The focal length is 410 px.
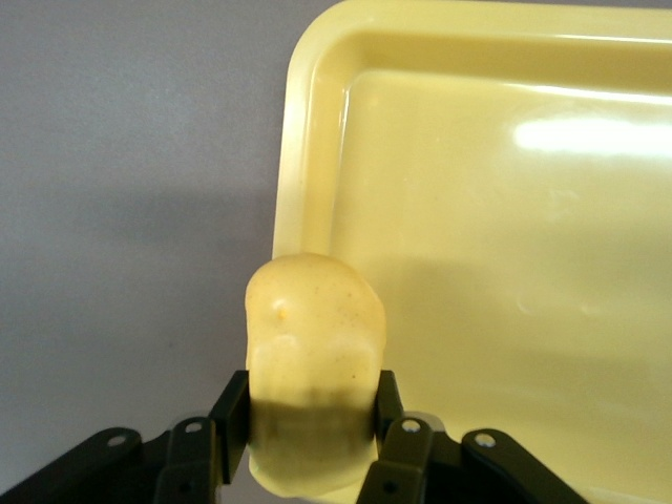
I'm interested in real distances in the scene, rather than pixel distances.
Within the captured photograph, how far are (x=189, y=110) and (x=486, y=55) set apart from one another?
6.62 inches

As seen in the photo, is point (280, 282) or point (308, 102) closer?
point (280, 282)

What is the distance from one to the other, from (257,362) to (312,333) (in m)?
0.023

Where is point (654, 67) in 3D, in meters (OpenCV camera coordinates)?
(0.142, -0.085, 0.182)

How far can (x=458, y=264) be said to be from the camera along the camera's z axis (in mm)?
226

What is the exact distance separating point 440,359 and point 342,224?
97mm

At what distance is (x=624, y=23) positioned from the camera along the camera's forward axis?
167 mm

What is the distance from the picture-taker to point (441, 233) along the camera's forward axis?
0.225 meters

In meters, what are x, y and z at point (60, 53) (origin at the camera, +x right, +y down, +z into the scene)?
(-0.174, -0.127, 0.251)

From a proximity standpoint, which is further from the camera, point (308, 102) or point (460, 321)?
point (460, 321)

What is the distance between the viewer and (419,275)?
0.231 metres

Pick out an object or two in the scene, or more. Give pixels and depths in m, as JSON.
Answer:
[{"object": "tray", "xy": [504, 261], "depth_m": 0.221}, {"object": "potato", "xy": [315, 348], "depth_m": 0.131}]

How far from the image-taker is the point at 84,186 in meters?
0.266

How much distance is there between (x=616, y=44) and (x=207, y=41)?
0.675 ft

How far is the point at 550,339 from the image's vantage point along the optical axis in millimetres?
222

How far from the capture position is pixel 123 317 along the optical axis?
278mm

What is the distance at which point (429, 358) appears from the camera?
23.7cm

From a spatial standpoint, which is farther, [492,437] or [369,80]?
[369,80]
